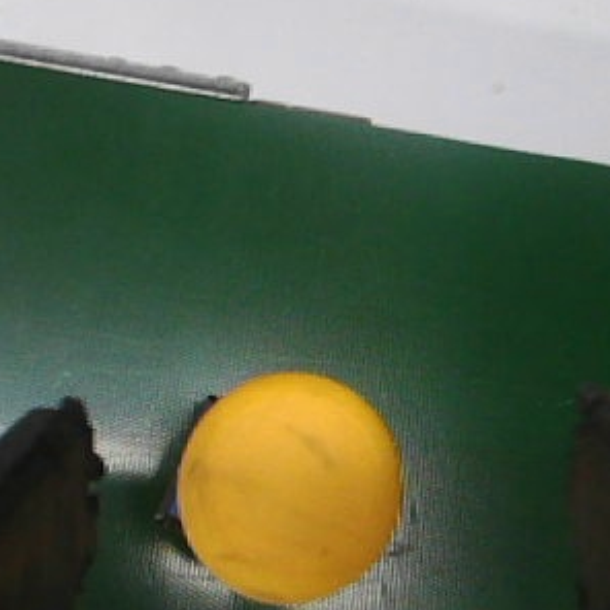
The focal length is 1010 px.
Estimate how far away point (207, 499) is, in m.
0.161
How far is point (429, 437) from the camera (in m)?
0.247
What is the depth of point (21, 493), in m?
0.101
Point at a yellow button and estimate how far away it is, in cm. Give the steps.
Position in the image: (289, 483)
Edge pixels: (289, 374), (289, 602)
Apparent size = 602 − 374 = 228 px
True size ≈ 3.6 cm
Depth = focal length × true size / apparent size = 1010 × 3.6 / 228 = 15.9 cm
